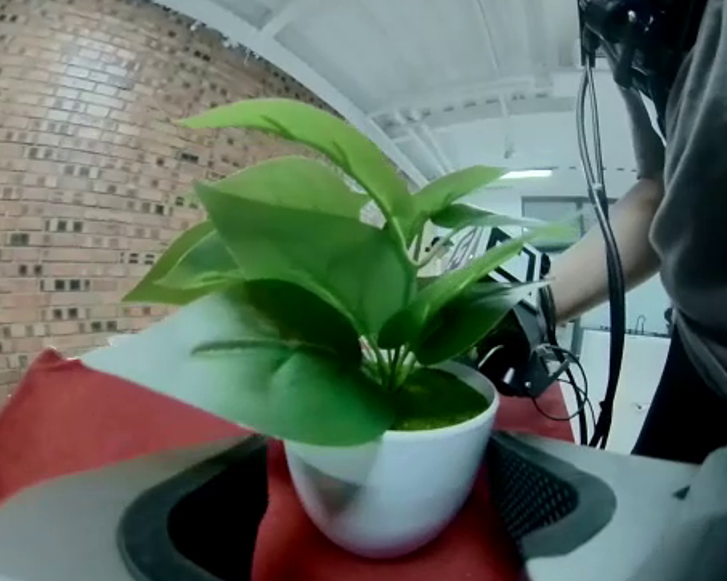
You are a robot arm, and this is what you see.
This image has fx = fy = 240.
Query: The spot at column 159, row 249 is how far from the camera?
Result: Its depth is about 1.25m.
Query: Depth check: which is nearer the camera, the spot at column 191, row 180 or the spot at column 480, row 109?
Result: The spot at column 191, row 180, I think.
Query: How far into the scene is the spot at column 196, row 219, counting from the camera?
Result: Close to 1.43m.
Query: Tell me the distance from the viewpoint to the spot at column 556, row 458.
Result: The depth is 0.08m.
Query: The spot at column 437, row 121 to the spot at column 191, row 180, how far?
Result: I get 3.11m.
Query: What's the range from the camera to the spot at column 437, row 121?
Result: The camera is 3.00m from the spot at column 437, row 121.
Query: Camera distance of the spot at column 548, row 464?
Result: That's 0.08m.
